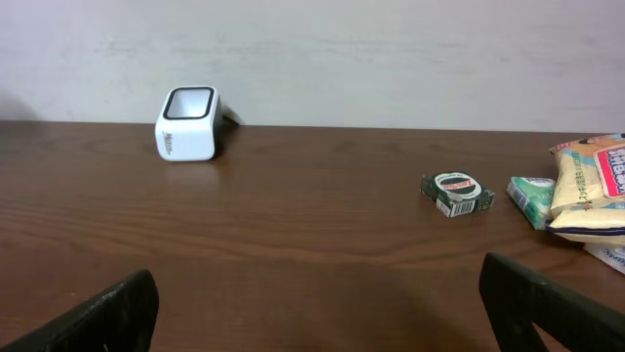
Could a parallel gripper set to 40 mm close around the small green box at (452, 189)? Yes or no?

no

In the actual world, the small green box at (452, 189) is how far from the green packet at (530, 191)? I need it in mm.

90

